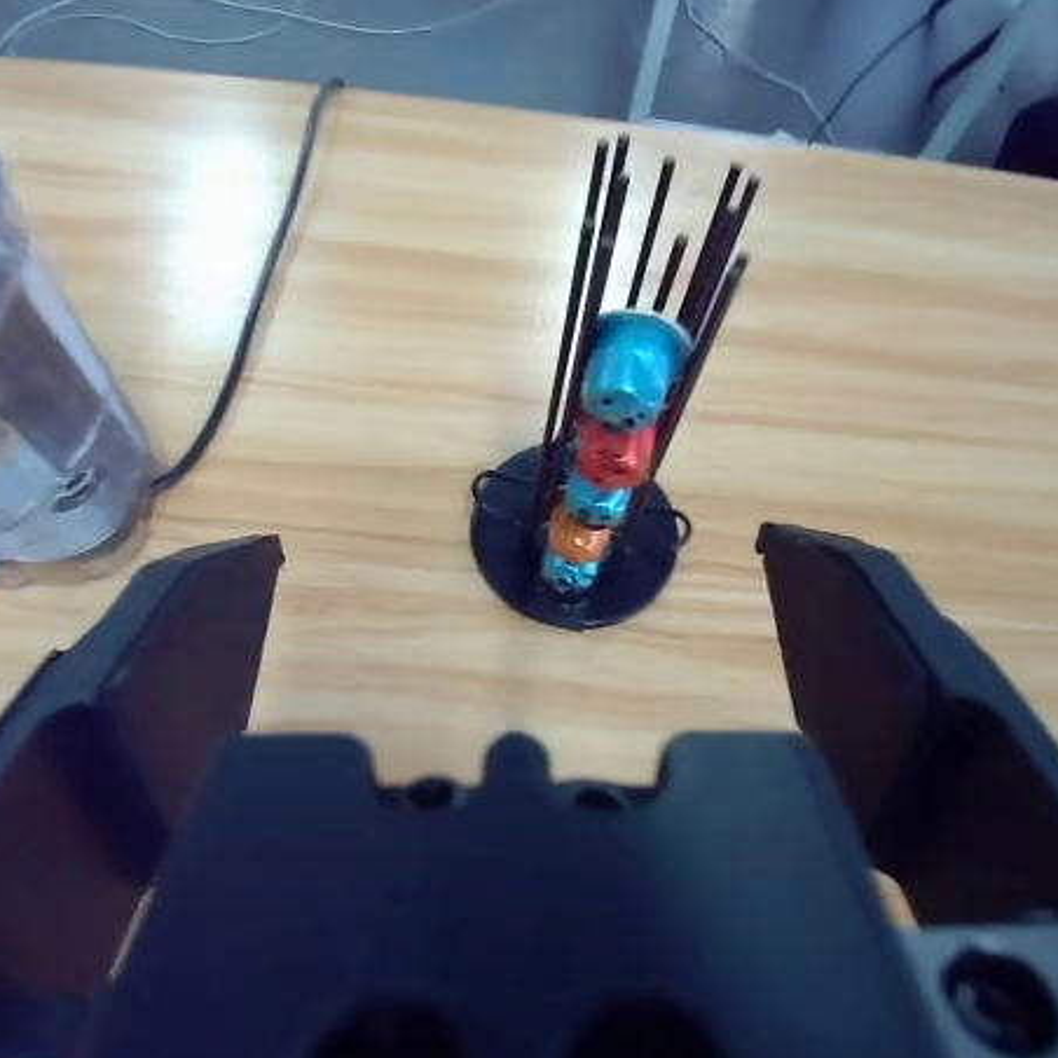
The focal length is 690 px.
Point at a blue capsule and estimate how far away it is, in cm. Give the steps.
Location: (637, 354)
Edges: (605, 425), (652, 315)
Span in pixels = sqrt((652 - 605)^2 + (425 - 315)^2) = 120 px
True span: about 3.5 cm
Distance = focal length * true span / span in pixels = 690 * 3.5 / 120 = 20.1 cm
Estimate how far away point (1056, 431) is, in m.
0.429
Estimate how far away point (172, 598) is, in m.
0.090
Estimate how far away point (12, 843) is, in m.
0.066
